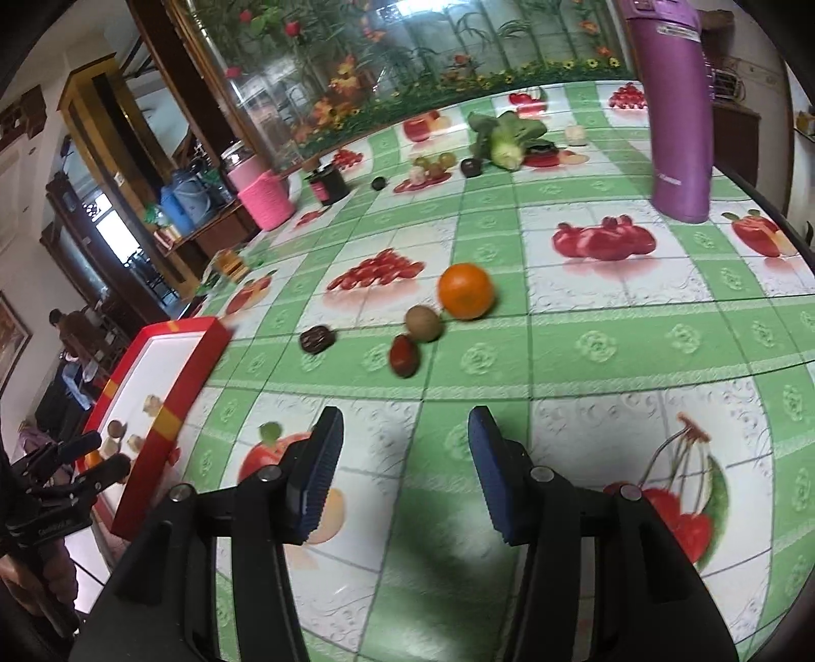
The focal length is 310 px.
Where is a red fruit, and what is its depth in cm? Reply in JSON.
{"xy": [404, 355], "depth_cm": 18.0}
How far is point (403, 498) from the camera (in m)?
0.134
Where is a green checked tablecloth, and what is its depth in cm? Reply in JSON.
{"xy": [585, 347], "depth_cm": 15.0}
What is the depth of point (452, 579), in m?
0.100
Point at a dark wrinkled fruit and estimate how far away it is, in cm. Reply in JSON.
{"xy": [316, 340], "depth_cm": 22.5}
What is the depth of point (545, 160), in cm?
32.4
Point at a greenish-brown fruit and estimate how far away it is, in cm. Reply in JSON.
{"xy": [422, 322], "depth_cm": 18.7}
